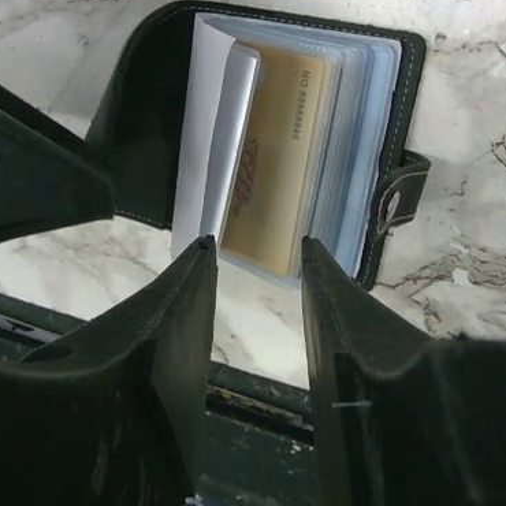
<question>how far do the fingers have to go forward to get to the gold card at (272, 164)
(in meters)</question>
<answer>0.055m</answer>
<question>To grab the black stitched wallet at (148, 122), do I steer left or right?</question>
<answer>left</answer>
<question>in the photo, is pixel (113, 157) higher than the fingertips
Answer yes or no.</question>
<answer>yes</answer>
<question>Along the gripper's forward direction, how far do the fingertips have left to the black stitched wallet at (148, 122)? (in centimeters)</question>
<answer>8.0cm</answer>
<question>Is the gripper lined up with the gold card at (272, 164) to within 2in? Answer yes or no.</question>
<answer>yes</answer>
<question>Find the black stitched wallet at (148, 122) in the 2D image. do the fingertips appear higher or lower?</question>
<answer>lower</answer>
